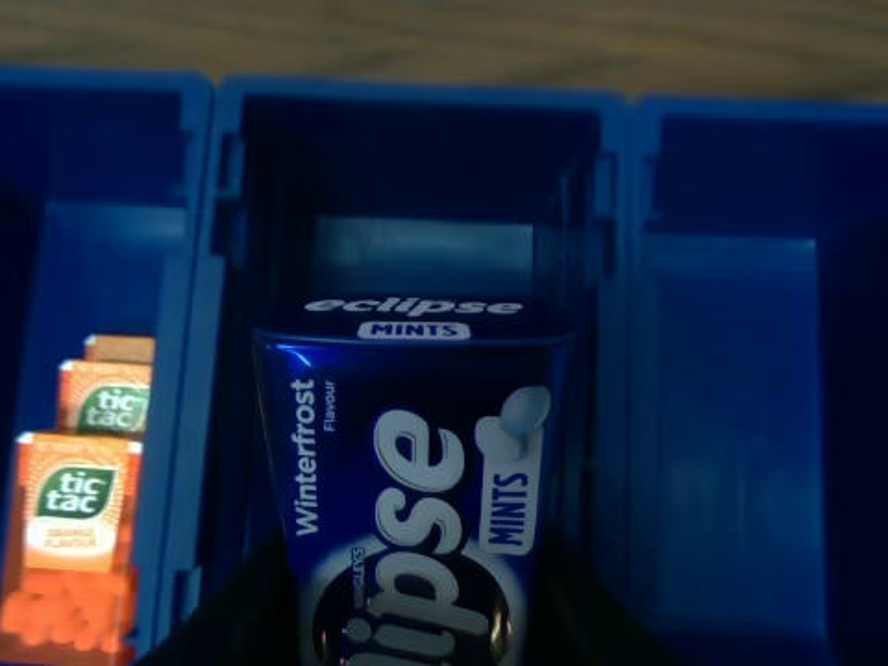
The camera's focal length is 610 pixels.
**Is the dark blue mint pack at (411,382) less than 9.8cm from the gripper's fingertips? Reply YES or NO.**
YES

